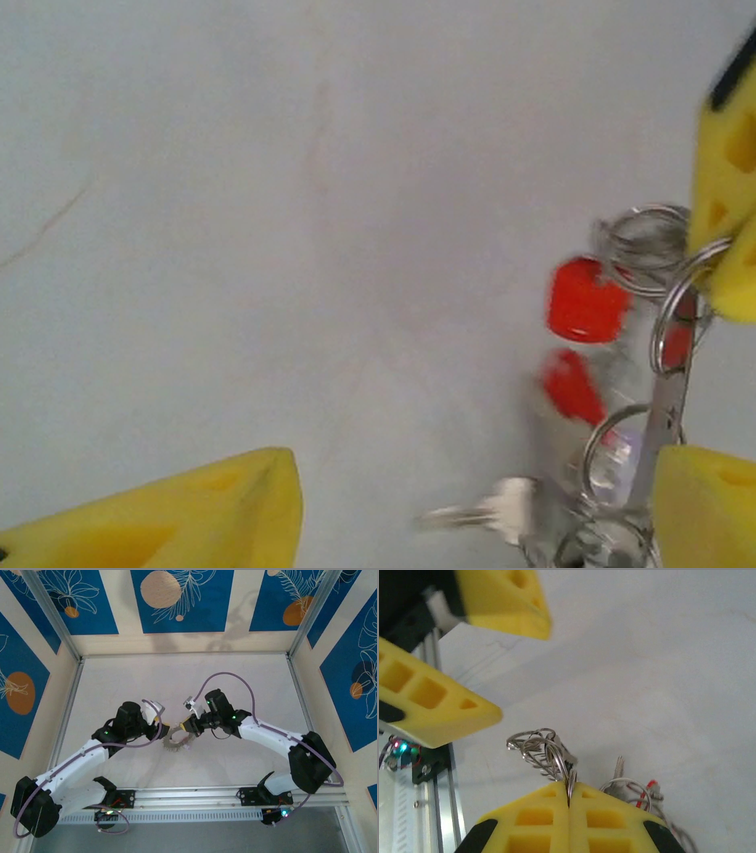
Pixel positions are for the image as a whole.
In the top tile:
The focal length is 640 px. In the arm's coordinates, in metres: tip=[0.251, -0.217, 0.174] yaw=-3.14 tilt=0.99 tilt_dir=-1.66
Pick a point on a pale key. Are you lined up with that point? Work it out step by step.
Pale key: at (491, 512)
Spot straight below the gripper: (420, 562)
Gap right in the image ≈ 0.026 m
Gap up in the image ≈ 0.018 m
Image right, in the arm's axes = (cos(yaw), sin(yaw)) = (cos(-3.14), sin(-3.14)) = (-1.000, -0.002)
Image up, in the arm's axes = (-sin(yaw), cos(yaw)) = (0.002, -1.000)
Move = gap right · image right + gap up · image up = 0.026 · (-1.000, -0.002) + 0.018 · (0.002, -1.000) = (-0.026, -0.018) m
Target = tip + move = (0.251, -0.217) + (-0.026, -0.018) = (0.225, -0.235) m
Length of the move = √((-0.026)² + (-0.018)²) = 0.032 m
Lined up (within 0.02 m)? 0.032 ≥ 0.02, so no
